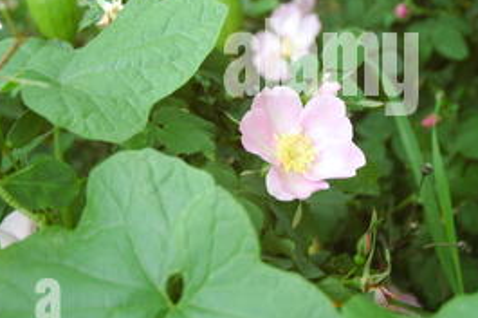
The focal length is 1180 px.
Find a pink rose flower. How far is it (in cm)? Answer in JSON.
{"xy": [300, 141], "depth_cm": 39.6}
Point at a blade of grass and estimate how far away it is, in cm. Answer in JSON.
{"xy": [430, 197], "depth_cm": 41.7}
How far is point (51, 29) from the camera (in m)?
0.44
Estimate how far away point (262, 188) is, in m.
0.39
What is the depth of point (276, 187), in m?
0.38
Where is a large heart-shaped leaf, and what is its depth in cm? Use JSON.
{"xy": [148, 266], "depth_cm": 34.3}
